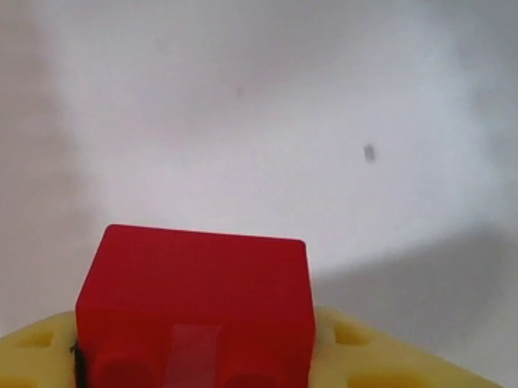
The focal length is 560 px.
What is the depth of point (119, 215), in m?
0.214
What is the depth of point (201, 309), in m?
0.067
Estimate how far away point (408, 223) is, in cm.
18.3
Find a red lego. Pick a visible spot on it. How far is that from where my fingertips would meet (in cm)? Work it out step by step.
Where the fingertips would meet: pixel (191, 344), depth: about 9.3 cm
Red lego: pixel (195, 322), depth: about 6.7 cm
Ahead = object depth - fingertip depth = 6.7 - 9.3 = -2.6 cm
Right of the fingertips: about 0.0 cm
Down from the fingertips: about -1.3 cm
Distance = sqrt(ahead^2 + right^2 + down^2) = sqrt((-2.6)^2 + 0.0^2 + (-1.3)^2) = 2.9 cm
